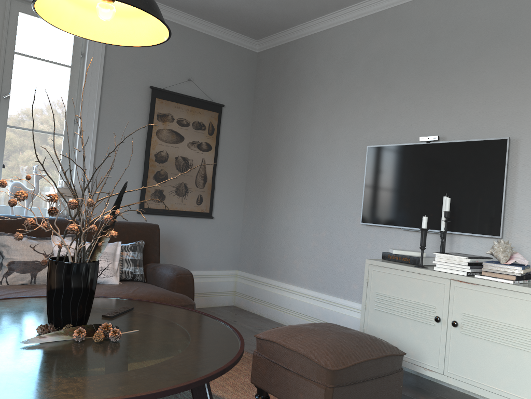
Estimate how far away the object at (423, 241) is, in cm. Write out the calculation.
Edges: (425, 215), (419, 266)
Actual span ≈ 30.2 cm
Span in pixels = √((425 − 419)² + (266 − 215)²) = 51 px
Focal length ≈ 460 px
Distance from the camera = focal length × actual span / span in pixels = 460 × 30.2 / 51 = 272.4 cm
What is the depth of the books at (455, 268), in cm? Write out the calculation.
Edges: (436, 266), (481, 270)
Actual span ≈ 25.4 cm
Span in pixels = √((481 − 436)² + (270 − 266)²) = 45 px
Distance from the camera = focal length × actual span / span in pixels = 460 × 25.4 / 45 = 259.6 cm
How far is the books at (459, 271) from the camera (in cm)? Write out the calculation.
Edges: (433, 268), (478, 273)
Actual span ≈ 25.8 cm
Span in pixels = √((478 − 433)² + (273 − 268)²) = 45 px
Distance from the camera = focal length × actual span / span in pixels = 460 × 25.8 / 45 = 263.7 cm
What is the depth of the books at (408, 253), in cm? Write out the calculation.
Edges: (388, 250), (426, 253)
Actual span ≈ 24.3 cm
Span in pixels = √((426 − 388)² + (253 − 250)²) = 38 px
Distance from the camera = focal length × actual span / span in pixels = 460 × 24.3 / 38 = 294.2 cm
